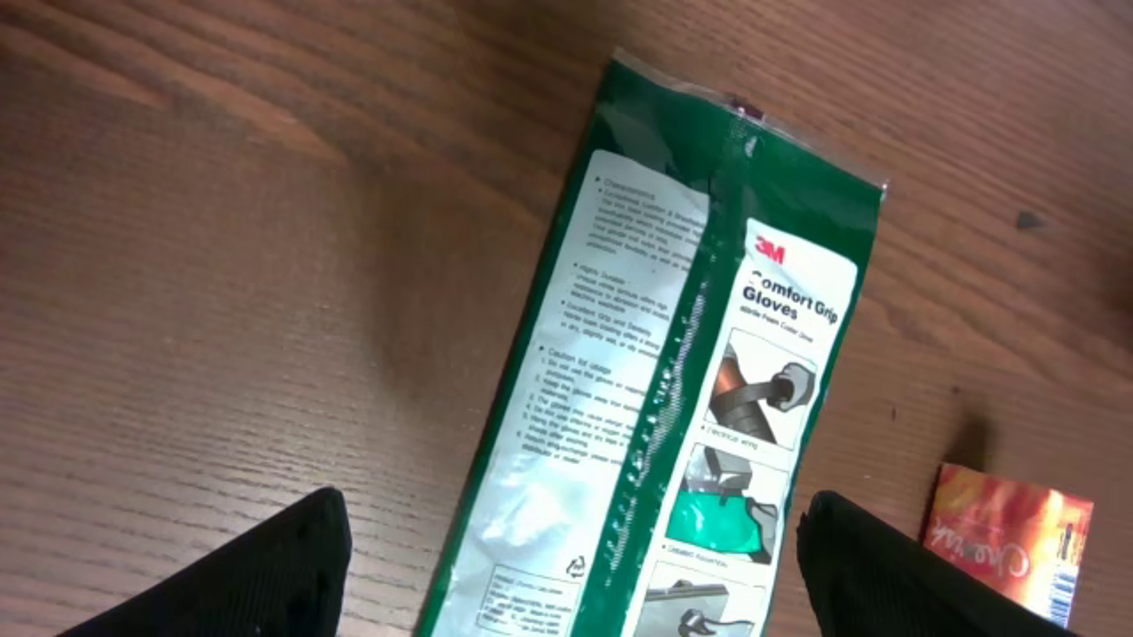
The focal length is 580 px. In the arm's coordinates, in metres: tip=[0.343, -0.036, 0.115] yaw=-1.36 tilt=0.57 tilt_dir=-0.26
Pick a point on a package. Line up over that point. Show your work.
Package: pixel (615, 540)
Going straight down, the gripper lands at: (473, 424)
Error right in the image: about 0.052 m
Error up in the image: about -0.043 m
Image right, in the arm's axes = (cos(yaw), sin(yaw)) = (cos(-1.36), sin(-1.36)) = (0.209, -0.978)
Image up, in the arm's axes = (-sin(yaw), cos(yaw)) = (0.978, 0.209)
Move = error right * image right + error up * image up = 0.052 * (0.209, -0.978) + (-0.043) * (0.978, 0.209) = (-0.031, -0.060) m
Goal = tip + move = (0.343, -0.036) + (-0.031, -0.060) = (0.312, -0.096) m
Length of the move = sqrt((-0.031)^2 + (-0.060)^2) = 0.068 m
Lined up before moving (within 0.02 m)? 0.068 >= 0.02, so no
